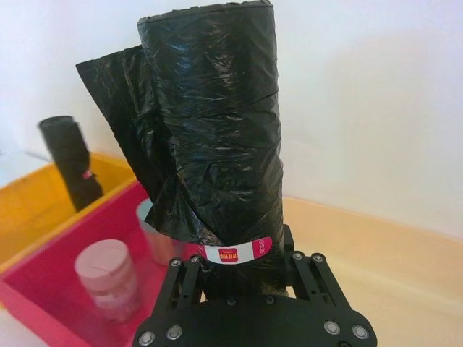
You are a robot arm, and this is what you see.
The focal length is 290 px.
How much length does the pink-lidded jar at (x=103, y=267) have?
89 millimeters

